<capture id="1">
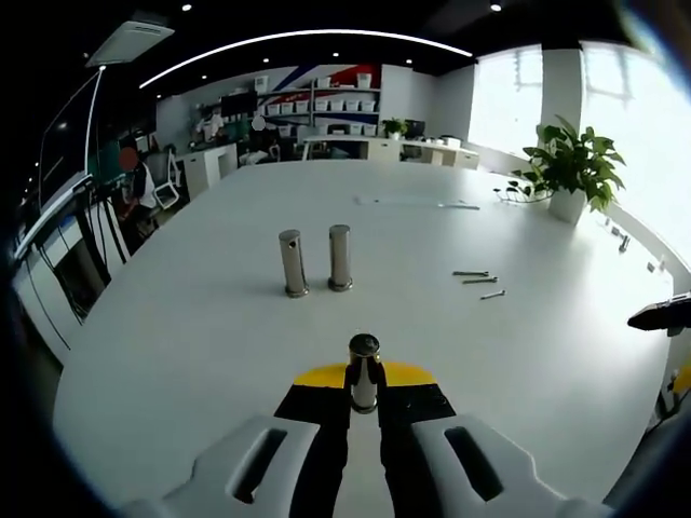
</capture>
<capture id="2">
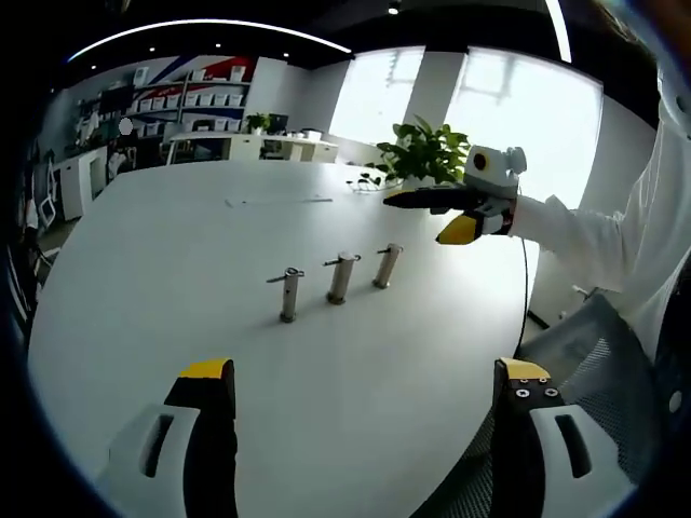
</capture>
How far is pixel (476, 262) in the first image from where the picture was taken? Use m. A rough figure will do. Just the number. 0.29
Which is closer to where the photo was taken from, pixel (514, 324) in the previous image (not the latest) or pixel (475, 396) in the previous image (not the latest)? pixel (475, 396) in the previous image (not the latest)
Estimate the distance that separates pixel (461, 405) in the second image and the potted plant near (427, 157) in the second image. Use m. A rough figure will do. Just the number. 0.83
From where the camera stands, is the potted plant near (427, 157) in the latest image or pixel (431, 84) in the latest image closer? potted plant near (427, 157) in the latest image
